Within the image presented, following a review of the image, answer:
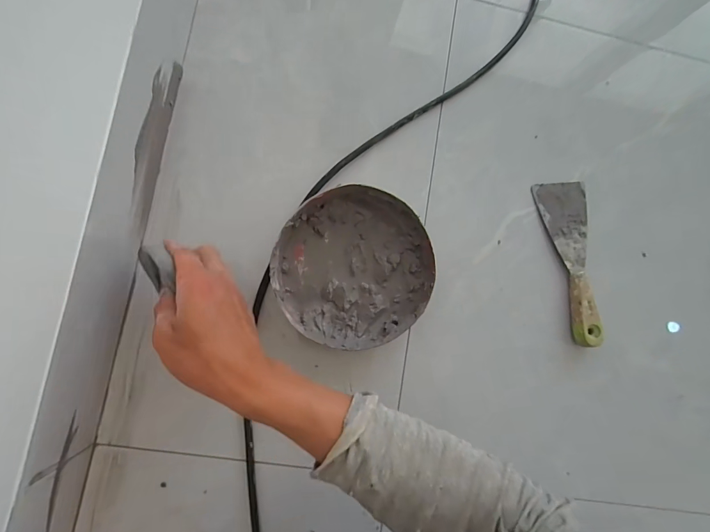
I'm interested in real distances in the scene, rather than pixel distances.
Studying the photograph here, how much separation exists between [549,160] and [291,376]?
1.362 feet

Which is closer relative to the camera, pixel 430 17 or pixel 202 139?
pixel 202 139

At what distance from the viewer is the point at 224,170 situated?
414 mm

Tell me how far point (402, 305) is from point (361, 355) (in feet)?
0.242

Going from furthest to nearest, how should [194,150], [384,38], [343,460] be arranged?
[384,38], [194,150], [343,460]

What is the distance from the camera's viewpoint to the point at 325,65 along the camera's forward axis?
44.4 centimetres

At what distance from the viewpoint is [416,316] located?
38.8 cm

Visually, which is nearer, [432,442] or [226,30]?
[432,442]

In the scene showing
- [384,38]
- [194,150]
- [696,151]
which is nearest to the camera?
[194,150]

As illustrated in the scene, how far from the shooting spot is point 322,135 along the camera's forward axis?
424 mm

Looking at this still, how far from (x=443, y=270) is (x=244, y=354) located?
0.832ft

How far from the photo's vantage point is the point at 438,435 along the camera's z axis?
0.279 meters

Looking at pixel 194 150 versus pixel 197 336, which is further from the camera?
pixel 194 150

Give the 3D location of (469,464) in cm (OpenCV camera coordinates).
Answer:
(8.3, 14.4, 26.3)

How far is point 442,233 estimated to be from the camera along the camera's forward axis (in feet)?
1.416

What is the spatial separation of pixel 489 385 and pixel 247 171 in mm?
376

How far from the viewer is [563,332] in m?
0.453

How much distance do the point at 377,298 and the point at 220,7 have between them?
39.1 cm

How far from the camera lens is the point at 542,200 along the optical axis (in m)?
0.457

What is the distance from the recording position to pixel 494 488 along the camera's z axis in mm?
251

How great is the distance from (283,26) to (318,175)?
19.5 cm

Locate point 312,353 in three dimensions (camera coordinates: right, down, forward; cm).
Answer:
(-4.8, 9.8, 40.7)

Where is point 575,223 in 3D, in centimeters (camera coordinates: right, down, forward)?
(27.8, -5.4, 45.7)
